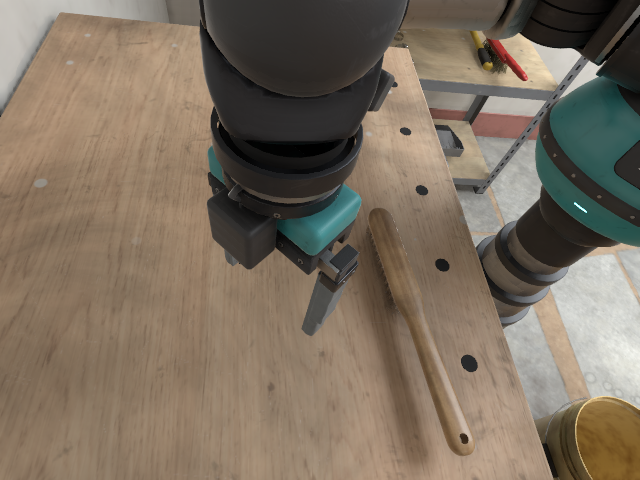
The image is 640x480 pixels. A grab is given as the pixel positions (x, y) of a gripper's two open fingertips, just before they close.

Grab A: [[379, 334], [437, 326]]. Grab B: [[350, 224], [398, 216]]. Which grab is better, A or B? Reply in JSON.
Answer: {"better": "A", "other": "off_balance"}

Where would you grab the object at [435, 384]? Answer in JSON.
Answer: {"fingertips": [[376, 322], [432, 317]]}

